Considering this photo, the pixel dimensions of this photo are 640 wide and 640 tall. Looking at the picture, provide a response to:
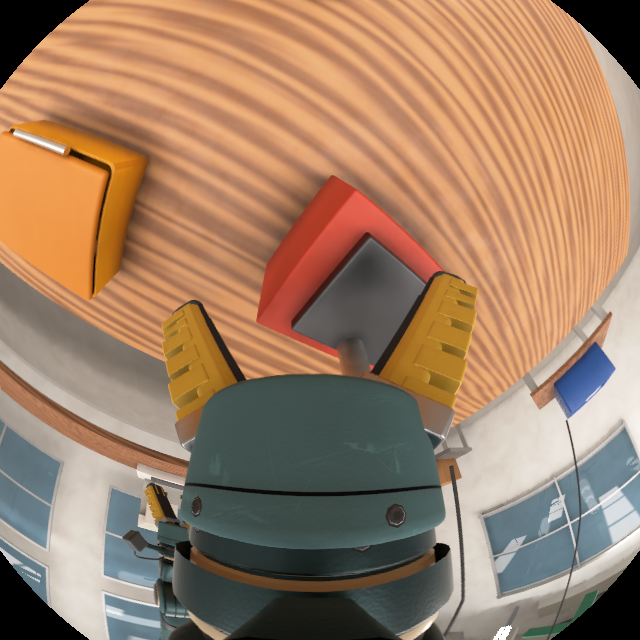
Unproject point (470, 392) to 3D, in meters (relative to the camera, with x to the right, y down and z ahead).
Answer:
(0.371, 0.179, 0.486)

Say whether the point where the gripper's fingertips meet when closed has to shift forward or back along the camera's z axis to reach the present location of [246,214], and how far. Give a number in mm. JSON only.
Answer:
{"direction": "forward", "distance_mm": 77}

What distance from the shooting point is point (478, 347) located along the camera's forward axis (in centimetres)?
36.7

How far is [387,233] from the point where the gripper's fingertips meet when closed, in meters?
0.06

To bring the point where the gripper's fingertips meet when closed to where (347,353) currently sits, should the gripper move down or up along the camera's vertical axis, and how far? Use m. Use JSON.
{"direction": "down", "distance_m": 0.028}

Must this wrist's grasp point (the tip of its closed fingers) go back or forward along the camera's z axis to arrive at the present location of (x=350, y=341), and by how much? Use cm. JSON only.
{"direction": "forward", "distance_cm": 4.5}

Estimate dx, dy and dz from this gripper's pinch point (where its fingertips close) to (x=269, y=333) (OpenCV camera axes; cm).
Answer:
(-6.0, 2.3, 17.4)

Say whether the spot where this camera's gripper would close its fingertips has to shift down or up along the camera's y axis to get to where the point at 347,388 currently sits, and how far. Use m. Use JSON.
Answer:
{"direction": "down", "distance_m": 0.019}

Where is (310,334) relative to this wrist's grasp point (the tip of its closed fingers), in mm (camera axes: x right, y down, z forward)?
(-4, 16, 44)

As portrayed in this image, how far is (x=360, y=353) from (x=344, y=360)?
12mm

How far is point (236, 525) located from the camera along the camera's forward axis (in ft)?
0.08

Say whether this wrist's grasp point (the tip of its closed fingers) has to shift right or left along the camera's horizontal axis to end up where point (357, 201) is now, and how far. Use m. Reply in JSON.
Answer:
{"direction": "right", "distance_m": 0.023}

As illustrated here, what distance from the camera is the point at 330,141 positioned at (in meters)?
0.16

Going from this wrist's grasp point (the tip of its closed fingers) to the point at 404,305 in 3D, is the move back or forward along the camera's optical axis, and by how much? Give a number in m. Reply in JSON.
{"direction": "forward", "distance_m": 0.036}

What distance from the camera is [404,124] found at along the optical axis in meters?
0.15

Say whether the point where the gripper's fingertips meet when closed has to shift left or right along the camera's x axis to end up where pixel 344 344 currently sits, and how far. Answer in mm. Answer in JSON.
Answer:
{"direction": "right", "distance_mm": 20}

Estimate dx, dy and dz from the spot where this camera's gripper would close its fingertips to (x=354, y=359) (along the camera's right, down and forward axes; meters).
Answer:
(0.025, 0.031, 0.032)

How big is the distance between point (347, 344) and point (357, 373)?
26mm

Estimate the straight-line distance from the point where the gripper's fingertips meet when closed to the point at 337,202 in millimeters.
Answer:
65

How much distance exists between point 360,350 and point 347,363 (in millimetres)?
13
